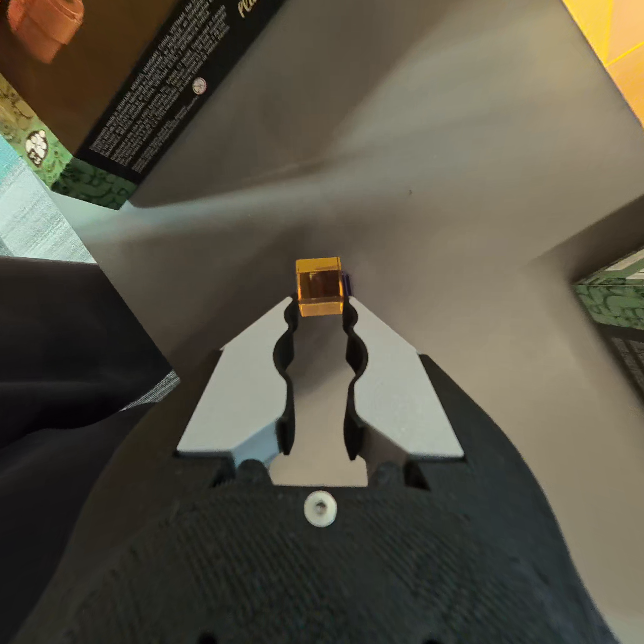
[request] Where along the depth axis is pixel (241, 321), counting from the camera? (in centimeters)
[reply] Approximately 25 centimeters
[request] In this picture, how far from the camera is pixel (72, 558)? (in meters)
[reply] Approximately 0.05 meters
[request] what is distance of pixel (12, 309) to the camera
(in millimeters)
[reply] Approximately 208 millimeters
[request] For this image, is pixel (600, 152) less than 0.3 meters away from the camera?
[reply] Yes
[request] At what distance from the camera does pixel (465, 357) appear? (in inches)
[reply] Approximately 9 inches
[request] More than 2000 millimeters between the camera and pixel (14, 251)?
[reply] No
